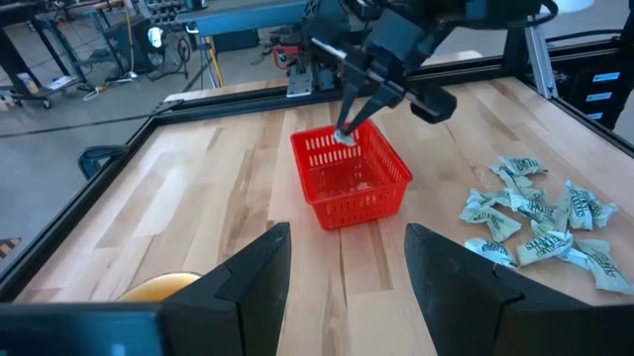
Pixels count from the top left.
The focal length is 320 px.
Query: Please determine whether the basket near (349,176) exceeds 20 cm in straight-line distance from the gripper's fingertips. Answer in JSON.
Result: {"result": true}
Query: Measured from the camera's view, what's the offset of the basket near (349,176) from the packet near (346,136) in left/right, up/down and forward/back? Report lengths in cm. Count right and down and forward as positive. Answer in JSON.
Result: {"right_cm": 0.8, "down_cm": 4.7, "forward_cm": 4.5}
